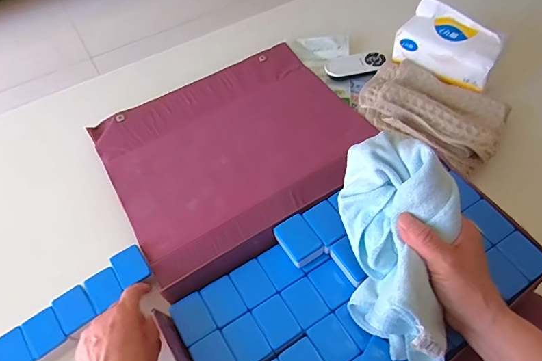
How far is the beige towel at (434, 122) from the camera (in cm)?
60.8
